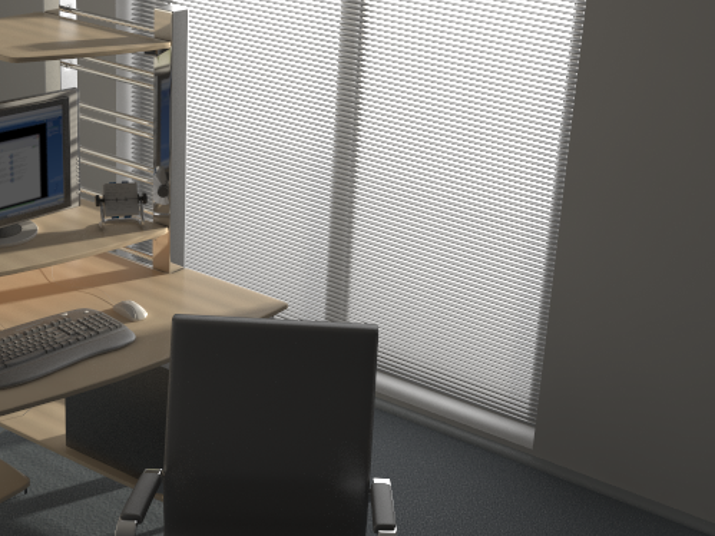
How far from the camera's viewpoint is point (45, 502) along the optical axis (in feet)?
13.6

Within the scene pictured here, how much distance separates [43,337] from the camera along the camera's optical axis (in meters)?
3.52

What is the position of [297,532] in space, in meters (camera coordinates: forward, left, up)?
(3.11, 0.14, -0.63)

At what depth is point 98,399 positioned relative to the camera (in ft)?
13.2

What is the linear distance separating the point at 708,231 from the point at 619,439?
2.70 feet

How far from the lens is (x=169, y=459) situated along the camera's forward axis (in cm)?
302

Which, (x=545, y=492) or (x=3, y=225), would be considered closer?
(x=3, y=225)

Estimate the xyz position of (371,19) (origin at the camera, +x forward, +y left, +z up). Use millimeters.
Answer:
(4576, -52, 902)

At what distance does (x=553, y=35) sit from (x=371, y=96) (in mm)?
762

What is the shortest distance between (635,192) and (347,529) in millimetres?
1526

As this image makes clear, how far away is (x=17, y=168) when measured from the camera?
373 cm

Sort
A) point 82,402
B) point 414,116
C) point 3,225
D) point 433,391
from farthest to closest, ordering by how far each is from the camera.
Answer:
point 433,391 → point 414,116 → point 82,402 → point 3,225

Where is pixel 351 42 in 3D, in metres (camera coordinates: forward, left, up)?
(4.50, 0.02, 0.80)

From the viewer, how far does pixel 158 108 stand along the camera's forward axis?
3.86 m

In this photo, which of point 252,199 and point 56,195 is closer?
point 56,195

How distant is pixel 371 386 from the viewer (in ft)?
9.90

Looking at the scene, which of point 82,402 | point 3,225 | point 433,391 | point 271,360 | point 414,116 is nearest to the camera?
point 271,360

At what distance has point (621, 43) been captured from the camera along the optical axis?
3.85m

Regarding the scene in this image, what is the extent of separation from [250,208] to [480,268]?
104 cm

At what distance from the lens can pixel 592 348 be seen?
424cm

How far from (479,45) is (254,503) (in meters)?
1.86

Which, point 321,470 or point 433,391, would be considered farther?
point 433,391

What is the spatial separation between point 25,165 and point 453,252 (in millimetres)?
1540
